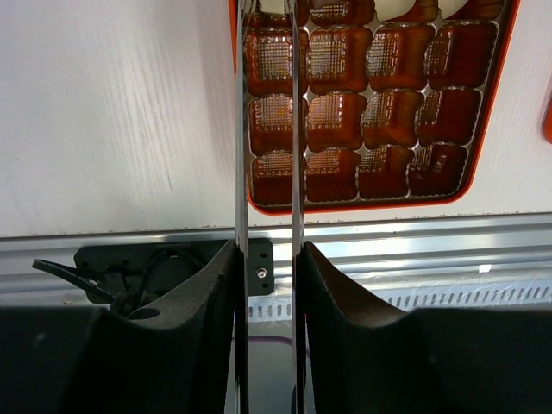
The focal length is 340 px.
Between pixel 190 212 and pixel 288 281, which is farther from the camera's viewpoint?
pixel 288 281

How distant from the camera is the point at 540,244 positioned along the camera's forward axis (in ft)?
1.25

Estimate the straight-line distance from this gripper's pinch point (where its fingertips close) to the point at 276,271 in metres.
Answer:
0.23

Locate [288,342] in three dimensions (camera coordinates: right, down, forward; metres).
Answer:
(0.015, 0.166, 0.419)

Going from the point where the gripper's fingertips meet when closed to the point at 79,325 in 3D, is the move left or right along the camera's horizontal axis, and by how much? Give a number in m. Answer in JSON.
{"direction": "left", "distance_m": 0.016}

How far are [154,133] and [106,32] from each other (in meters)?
0.08

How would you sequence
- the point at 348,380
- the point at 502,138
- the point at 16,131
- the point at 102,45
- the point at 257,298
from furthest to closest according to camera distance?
the point at 257,298
the point at 502,138
the point at 16,131
the point at 102,45
the point at 348,380

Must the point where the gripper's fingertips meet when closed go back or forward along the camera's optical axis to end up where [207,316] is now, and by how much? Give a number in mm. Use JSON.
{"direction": "back", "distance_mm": 75}

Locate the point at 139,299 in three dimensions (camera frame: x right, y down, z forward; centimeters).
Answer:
(-10.6, 7.0, 25.9)

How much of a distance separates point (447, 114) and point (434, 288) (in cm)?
21.4

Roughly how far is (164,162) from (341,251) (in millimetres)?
202

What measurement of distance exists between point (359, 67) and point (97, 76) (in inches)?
8.12

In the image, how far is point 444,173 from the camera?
29.6cm

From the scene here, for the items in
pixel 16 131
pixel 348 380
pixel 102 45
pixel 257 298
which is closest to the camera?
pixel 348 380

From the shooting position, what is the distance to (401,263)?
0.38m

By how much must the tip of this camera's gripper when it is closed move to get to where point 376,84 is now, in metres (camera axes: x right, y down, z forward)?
(0.080, -0.113, 0.108)

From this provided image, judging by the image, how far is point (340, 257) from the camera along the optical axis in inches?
14.53

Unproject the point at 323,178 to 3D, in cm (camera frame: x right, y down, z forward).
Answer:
(4.1, -2.6, 29.6)

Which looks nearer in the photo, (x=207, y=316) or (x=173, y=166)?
(x=207, y=316)

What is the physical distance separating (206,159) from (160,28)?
0.11 meters

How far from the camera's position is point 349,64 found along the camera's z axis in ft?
0.85

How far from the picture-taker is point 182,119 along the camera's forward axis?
288 millimetres

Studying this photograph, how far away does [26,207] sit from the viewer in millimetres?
315

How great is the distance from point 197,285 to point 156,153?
233 mm

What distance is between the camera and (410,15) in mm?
238

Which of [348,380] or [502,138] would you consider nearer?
[348,380]

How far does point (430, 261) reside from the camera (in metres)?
0.38
